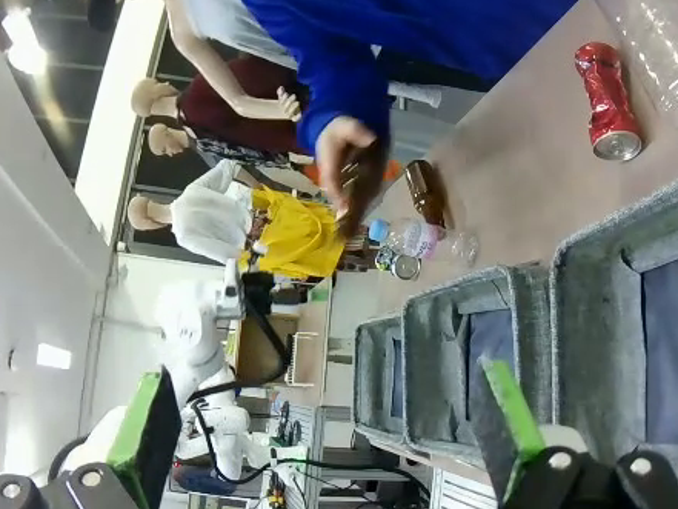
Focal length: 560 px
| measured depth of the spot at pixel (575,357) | 48 centimeters |
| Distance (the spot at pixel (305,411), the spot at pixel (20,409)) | 212 centimeters |
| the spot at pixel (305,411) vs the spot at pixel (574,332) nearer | the spot at pixel (574,332) |
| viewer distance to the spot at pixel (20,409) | 322 centimeters |
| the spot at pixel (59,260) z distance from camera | 397 centimeters |
